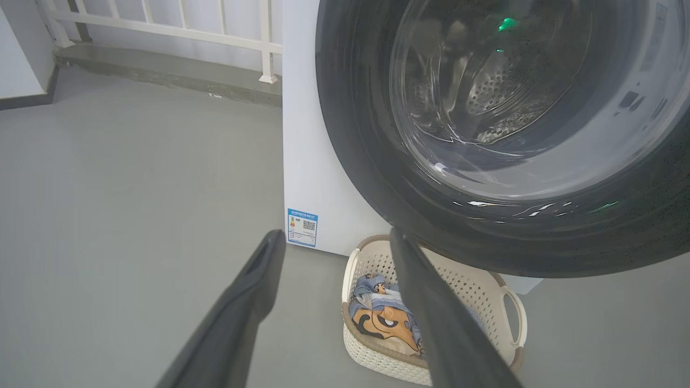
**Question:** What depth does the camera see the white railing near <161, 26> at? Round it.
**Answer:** 117 cm

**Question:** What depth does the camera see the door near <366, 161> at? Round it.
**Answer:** 43 cm

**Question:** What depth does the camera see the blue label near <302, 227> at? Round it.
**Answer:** 59 cm

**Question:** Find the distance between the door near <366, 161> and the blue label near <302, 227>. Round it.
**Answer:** 24 cm

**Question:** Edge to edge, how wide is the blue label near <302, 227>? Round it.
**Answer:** 6 cm

